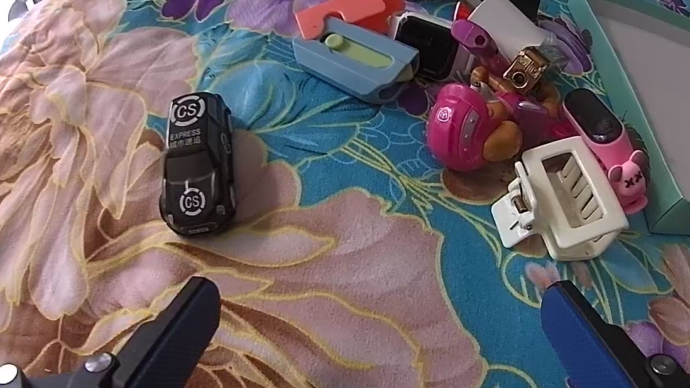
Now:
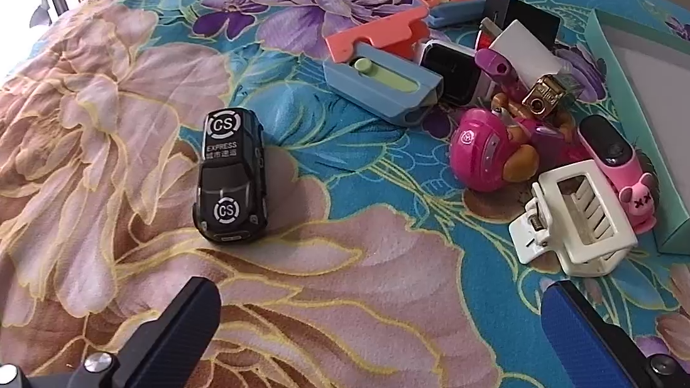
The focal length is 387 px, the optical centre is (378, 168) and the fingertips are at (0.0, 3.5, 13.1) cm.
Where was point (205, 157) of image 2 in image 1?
[169, 146]
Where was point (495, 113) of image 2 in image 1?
[474, 88]
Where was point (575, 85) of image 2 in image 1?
[560, 57]
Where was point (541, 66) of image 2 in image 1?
[523, 37]
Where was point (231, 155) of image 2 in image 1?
[195, 143]
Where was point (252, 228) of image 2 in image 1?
[219, 219]
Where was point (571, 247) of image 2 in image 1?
[558, 229]
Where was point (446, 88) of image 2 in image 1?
[422, 63]
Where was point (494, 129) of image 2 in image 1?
[473, 105]
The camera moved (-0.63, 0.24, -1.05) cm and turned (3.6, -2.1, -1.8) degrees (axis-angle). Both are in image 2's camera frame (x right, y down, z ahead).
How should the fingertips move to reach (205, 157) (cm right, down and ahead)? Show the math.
In image 1: (169, 146)
Lens distortion: too large to triangulate
Depth by eye ≈ 16.4 cm
Right of the camera ≈ -7.9 cm
Down from the camera ≈ -0.5 cm
From the fingertips = (right, down, depth) − fingertips = (-7.9, -0.5, 16.4) − (0.0, 3.5, 13.1) = (-7.9, -4.0, 3.3) cm
Between the fingers? no
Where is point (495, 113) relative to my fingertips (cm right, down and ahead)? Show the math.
In image 1: (474, 88)
Lens distortion: small
Corrected for the turn = (474, 88) rotated by (-3.6, 2.1, 1.8) degrees = (490, 116)
Disparity in x = 490 − 495 = -5 px, too small to triangulate
Depth by eye ≈ 17.8 cm
Right of the camera ≈ 5.6 cm
Down from the camera ≈ -2.6 cm
From the fingertips = (right, down, depth) − fingertips = (5.6, -2.6, 17.8) − (0.0, 3.5, 13.1) = (5.6, -6.1, 4.7) cm
Between the fingers? no
